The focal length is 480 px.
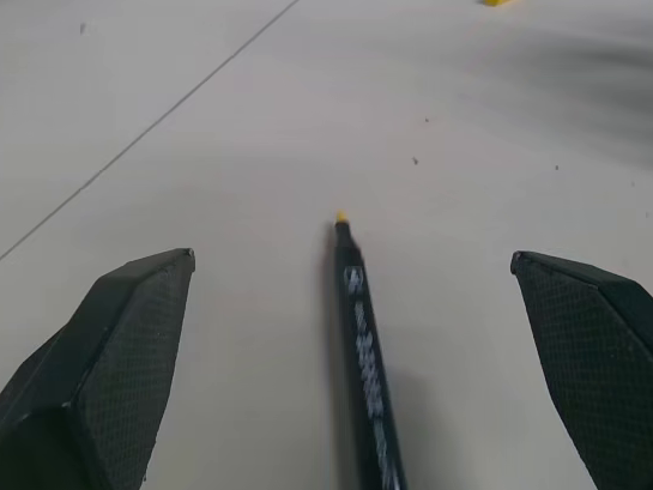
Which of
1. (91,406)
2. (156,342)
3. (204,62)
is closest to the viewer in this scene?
(91,406)

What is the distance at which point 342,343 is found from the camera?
0.126 m

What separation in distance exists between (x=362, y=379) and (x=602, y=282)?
0.059 metres

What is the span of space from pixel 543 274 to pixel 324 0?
25.1 centimetres

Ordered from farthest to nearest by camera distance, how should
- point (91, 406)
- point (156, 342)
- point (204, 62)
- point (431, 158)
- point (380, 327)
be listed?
point (204, 62) → point (431, 158) → point (380, 327) → point (156, 342) → point (91, 406)

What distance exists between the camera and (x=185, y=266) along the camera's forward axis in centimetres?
9.6

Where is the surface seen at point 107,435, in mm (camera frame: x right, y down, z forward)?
(-29, 25, 62)

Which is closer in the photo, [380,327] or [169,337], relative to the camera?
[169,337]

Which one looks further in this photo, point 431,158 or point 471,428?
point 431,158

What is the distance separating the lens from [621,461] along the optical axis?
6.9cm

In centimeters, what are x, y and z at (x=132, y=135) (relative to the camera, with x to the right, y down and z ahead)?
(-7.9, -4.4, 18.9)

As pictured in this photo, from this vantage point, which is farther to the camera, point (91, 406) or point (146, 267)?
point (146, 267)

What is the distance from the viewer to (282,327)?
0.130 metres

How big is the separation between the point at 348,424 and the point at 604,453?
56mm

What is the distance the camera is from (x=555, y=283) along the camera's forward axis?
8.7 centimetres

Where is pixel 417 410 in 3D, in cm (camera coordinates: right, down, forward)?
(2.2, 4.0, 11.7)

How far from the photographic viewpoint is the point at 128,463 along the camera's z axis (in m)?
0.067

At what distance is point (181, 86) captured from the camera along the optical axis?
0.705 ft

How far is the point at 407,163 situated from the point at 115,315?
13.5 cm

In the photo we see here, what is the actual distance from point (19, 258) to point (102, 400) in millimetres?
109

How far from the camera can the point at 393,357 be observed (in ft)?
0.412

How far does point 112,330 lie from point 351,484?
0.222 ft

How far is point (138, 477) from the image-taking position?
7.0 centimetres
